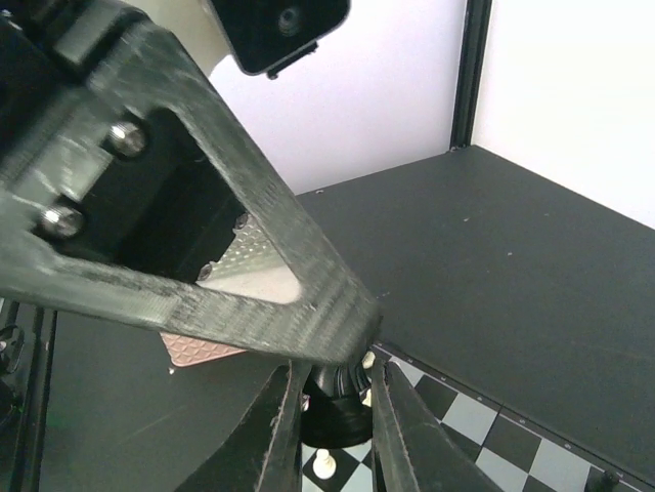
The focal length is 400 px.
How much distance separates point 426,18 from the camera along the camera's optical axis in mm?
657

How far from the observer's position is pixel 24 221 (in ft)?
0.25

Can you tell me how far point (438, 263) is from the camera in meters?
0.48

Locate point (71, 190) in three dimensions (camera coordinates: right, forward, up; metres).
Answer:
(-0.051, 0.080, 0.012)

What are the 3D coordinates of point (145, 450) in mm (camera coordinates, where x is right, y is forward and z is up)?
(-143, 319, -163)

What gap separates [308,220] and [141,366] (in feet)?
1.23

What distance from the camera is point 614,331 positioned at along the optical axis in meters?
0.38

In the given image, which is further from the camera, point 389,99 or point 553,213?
point 389,99

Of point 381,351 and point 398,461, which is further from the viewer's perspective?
point 381,351

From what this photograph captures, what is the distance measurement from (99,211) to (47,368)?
399 mm

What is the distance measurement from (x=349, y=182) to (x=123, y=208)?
0.59 m

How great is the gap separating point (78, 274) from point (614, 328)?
0.46m

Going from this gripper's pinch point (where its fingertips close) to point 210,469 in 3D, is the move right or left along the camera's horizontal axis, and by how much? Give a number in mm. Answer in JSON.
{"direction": "left", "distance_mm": 18}

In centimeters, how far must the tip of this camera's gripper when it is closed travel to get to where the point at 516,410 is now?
27.5

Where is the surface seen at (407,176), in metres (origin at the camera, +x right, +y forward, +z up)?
(0.141, 0.670, 0.118)

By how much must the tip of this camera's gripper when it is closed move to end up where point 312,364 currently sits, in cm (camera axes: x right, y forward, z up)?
(-0.5, -1.9, 1.1)

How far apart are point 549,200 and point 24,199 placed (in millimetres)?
641

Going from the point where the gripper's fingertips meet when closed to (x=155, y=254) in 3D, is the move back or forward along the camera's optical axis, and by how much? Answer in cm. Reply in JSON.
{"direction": "forward", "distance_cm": 1.8}

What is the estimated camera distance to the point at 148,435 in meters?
0.33

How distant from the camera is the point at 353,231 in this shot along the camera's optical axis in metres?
0.55

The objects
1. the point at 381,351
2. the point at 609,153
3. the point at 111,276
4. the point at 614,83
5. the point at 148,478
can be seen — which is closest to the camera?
the point at 111,276

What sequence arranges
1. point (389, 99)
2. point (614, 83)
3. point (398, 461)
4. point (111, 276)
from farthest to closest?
point (389, 99) > point (614, 83) > point (111, 276) > point (398, 461)

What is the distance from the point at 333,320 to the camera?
7.7 cm

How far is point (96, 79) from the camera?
81mm

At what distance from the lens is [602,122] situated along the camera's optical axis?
22.32 inches

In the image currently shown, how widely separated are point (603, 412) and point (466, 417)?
0.380 feet
